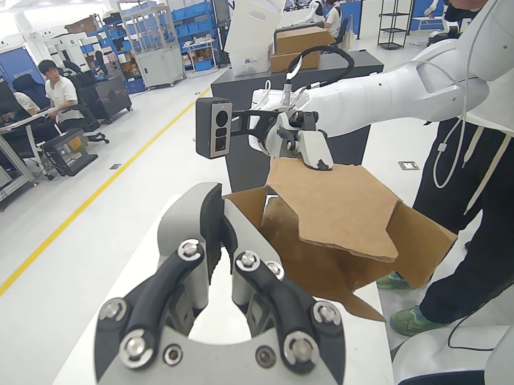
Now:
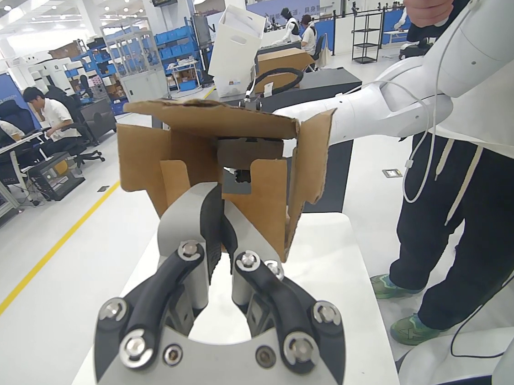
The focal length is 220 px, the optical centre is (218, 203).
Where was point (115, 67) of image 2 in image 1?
[130, 44]
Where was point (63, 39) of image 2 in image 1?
[79, 13]
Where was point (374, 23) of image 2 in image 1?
[404, 7]
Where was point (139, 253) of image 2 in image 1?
[148, 230]
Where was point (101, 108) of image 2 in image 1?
[115, 86]
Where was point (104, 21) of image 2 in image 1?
out of view
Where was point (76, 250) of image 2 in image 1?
[88, 224]
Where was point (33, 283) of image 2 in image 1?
[46, 253]
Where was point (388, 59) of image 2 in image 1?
[416, 46]
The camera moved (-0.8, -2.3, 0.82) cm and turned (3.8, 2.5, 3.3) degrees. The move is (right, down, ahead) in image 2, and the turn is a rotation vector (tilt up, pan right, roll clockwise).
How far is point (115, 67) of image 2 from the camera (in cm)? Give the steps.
Match in image 1: (130, 44)
Lens distortion: too large to triangulate
Depth: about 488.4 cm
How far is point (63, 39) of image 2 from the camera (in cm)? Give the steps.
Match in image 1: (79, 13)
Lens distortion: too large to triangulate
Depth: about 557.9 cm
